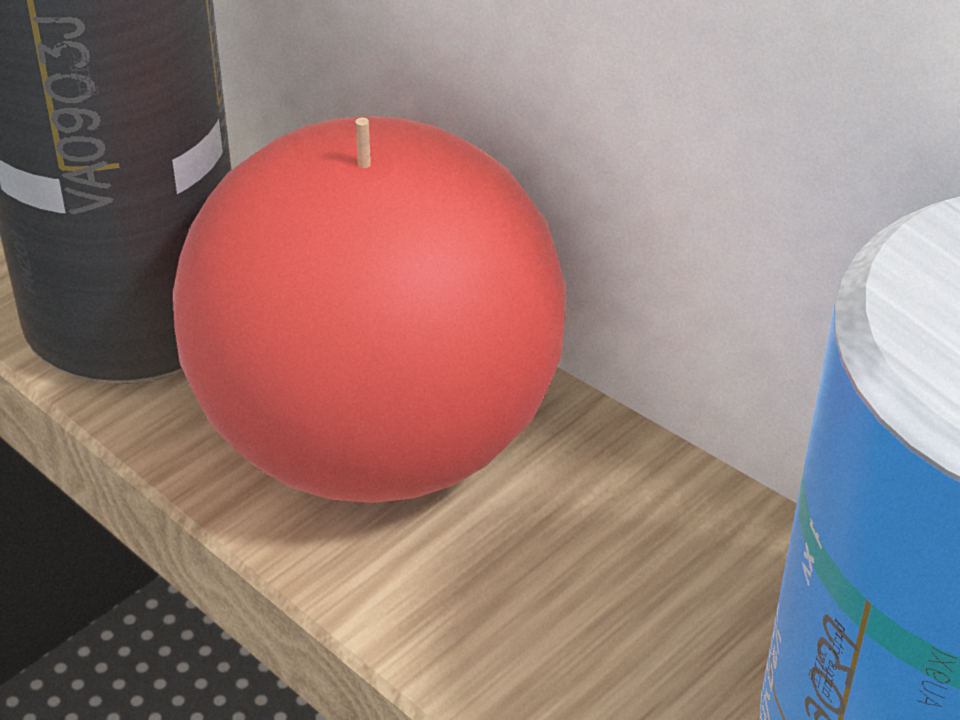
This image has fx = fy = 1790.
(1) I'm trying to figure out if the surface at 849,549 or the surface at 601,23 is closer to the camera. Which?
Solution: Looks like the surface at 849,549.
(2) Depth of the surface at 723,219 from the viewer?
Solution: Roughly 35.7 centimeters from the viewpoint.
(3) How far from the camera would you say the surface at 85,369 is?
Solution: 40.6 centimeters from the camera.
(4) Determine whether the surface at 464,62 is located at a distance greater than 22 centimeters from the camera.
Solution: yes
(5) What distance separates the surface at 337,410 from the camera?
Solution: The depth is 34.2 centimeters.
